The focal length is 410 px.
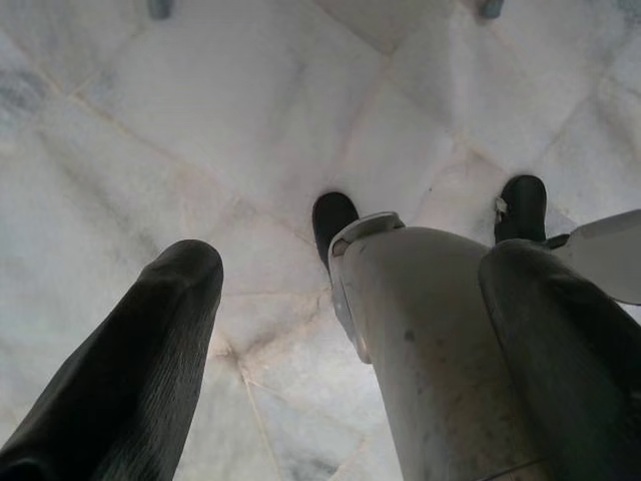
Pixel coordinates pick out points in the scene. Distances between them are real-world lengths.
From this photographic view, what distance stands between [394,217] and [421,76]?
34.4cm

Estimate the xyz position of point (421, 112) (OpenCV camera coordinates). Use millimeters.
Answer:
(141, -182, 582)

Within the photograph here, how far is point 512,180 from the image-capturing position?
0.602 metres

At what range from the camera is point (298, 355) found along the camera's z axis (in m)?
0.620

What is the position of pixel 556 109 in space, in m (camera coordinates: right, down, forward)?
(0.342, -0.191, 0.591)

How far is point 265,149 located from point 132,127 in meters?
0.187

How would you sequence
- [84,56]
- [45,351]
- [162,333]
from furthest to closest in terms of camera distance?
[45,351], [84,56], [162,333]

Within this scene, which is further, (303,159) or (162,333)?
(303,159)

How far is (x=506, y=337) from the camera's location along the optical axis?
0.287ft

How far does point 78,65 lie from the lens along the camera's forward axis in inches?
21.79

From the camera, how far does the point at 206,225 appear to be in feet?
1.940

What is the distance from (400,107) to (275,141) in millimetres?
183

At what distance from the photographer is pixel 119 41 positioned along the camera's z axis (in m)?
0.551

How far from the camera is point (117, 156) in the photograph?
22.56 inches

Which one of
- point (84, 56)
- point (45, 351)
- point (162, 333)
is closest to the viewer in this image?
point (162, 333)

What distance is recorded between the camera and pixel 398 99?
57.8 cm

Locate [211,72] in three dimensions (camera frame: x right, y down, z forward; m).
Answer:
(-0.153, -0.232, 0.562)

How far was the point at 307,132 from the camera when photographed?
57.9 cm

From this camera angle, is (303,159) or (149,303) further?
(303,159)

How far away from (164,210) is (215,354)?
227 mm

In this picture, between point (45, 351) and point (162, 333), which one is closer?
point (162, 333)

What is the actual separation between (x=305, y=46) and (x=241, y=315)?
0.396 meters

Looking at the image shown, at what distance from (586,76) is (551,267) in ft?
2.146
